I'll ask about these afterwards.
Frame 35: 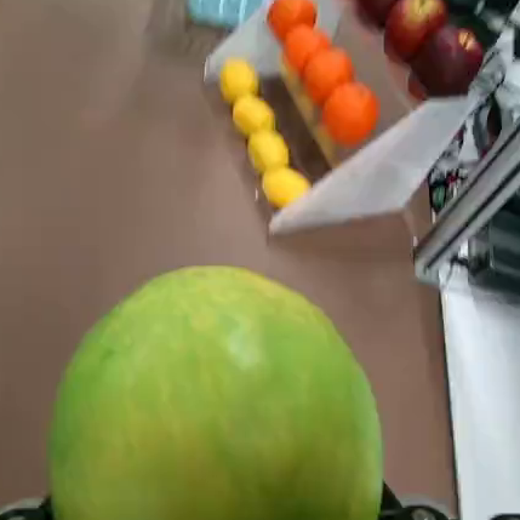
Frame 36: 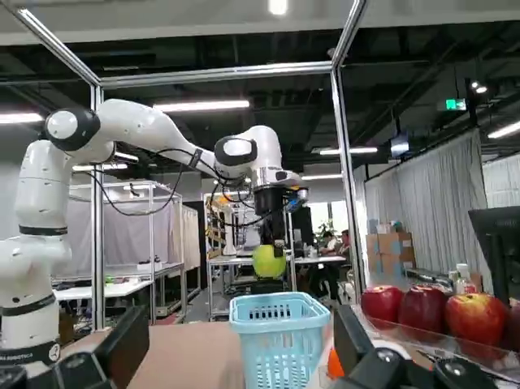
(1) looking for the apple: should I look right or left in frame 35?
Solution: right
